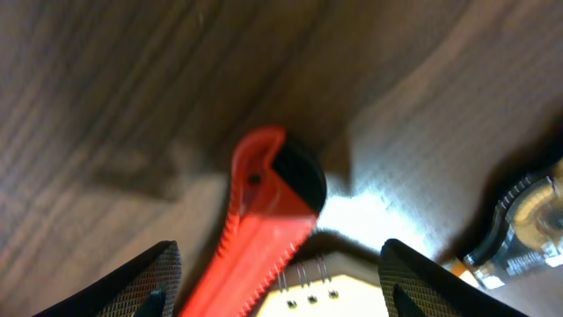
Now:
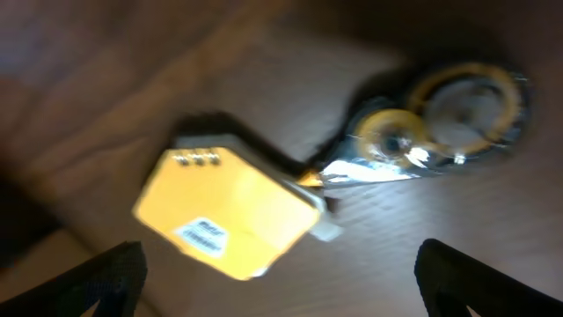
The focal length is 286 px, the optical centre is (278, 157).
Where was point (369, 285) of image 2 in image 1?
out of view
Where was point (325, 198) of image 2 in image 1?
hidden
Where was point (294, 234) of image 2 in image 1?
out of view
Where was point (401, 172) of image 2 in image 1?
out of view
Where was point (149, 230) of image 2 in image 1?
out of view
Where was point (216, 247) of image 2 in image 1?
out of view
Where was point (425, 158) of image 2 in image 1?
out of view
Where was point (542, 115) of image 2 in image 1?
out of view
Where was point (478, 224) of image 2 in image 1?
out of view
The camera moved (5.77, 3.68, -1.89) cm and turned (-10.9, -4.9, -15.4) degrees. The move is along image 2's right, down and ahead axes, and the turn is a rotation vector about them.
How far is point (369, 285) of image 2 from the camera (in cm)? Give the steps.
In image 1: out of view, so can't triangulate
Depth ≈ 18.1 cm
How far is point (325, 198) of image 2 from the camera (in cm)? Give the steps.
In image 1: hidden, so can't triangulate
Depth ≈ 15.5 cm
